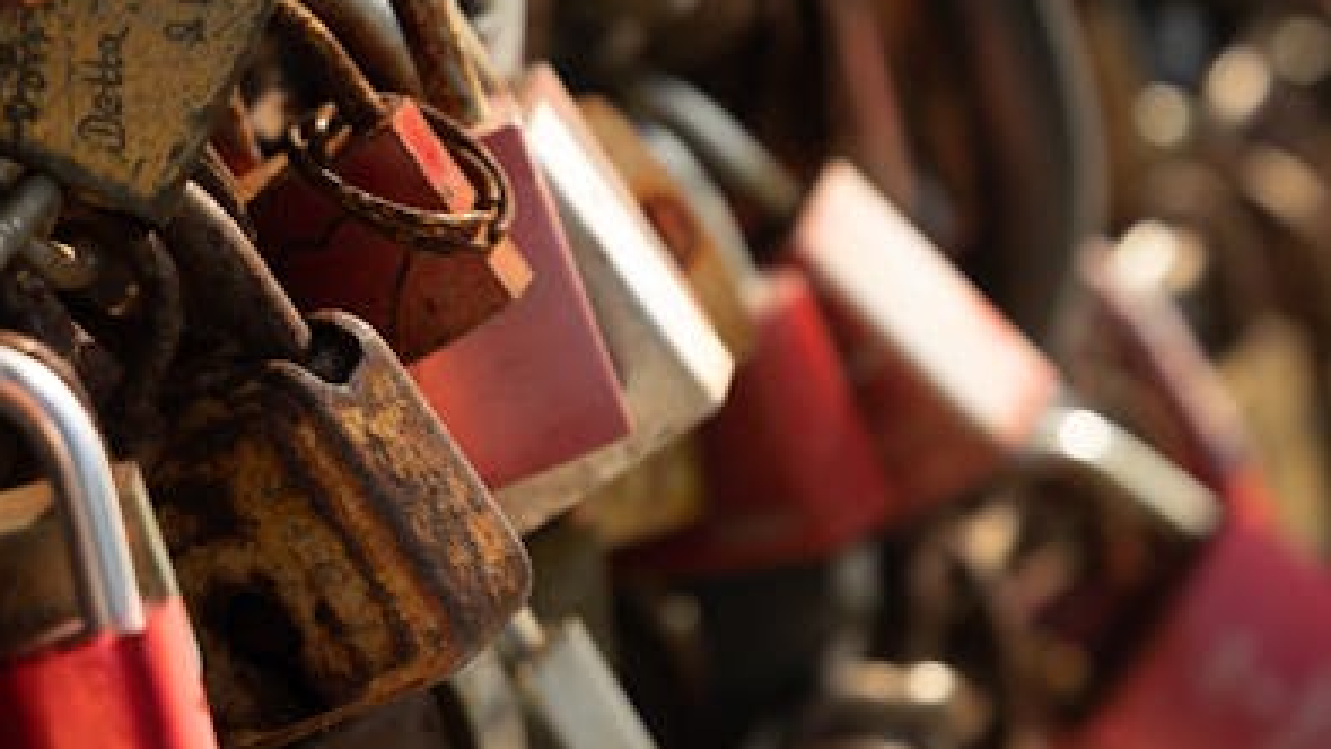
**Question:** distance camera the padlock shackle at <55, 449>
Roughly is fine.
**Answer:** 0.55 m.

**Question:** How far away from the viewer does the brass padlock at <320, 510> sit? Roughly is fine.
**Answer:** 0.60 m.

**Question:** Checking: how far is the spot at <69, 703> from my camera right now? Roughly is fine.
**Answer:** 0.55 m.

